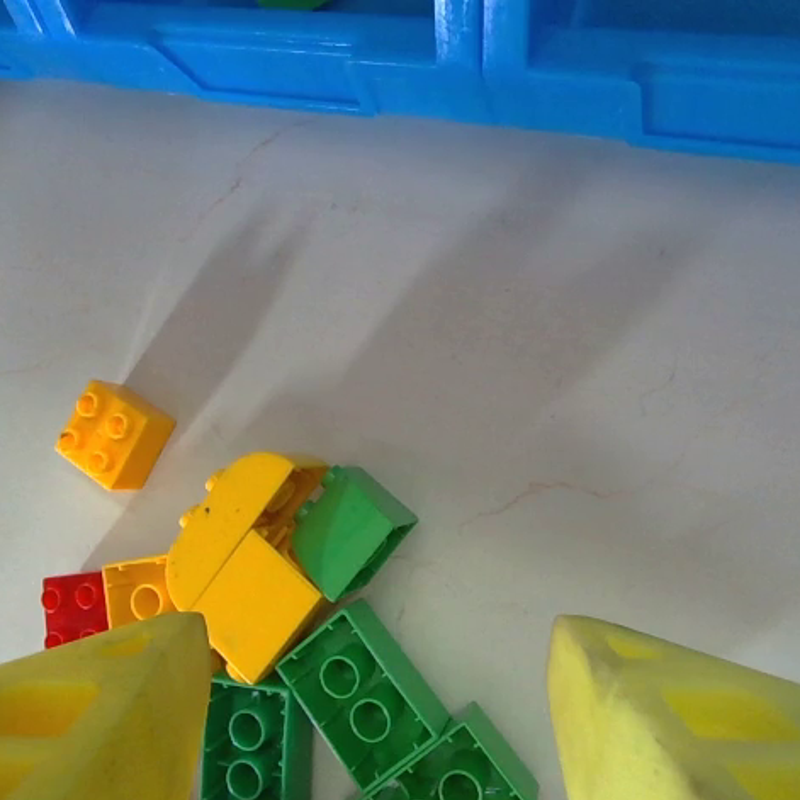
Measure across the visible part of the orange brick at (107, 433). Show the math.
Physical span ≈ 3.7 cm
Opposite edges: (71, 414), (156, 460)
Apparent span = √((156 − 71)² + (460 − 414)²) = 97 px
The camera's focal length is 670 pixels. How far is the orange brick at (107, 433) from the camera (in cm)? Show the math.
Distance = focal length × physical span ÷ apparent span = 670 × 3.7 ÷ 97 = 25.6 cm
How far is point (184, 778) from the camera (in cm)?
8.3
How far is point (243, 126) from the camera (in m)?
0.267
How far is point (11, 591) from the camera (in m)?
0.280
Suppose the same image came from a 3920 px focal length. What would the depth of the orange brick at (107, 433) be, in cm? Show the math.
Distance = focal length × physical span ÷ apparent span = 3920 × 3.7 ÷ 97 = 149.5 cm
